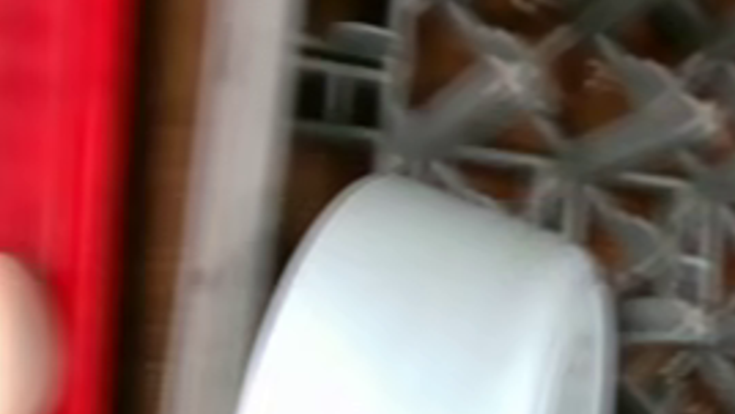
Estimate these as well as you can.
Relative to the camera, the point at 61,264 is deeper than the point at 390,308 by 11.0 centimetres.
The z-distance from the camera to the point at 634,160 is 29.5 centimetres.
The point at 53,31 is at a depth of 27.8 centimetres.
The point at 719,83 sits 30.6 centimetres from the camera.
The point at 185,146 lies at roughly 27.9 centimetres from the camera.
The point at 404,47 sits 28.8 centimetres from the camera.
